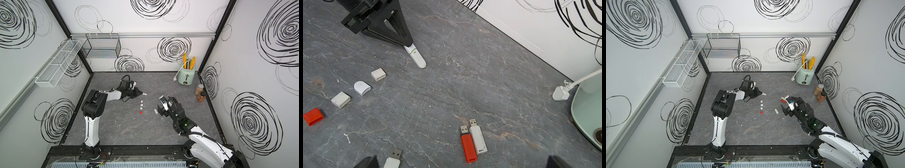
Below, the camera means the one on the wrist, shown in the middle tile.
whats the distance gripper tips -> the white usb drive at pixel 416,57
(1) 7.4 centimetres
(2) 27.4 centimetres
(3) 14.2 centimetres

(2) 27.4 centimetres

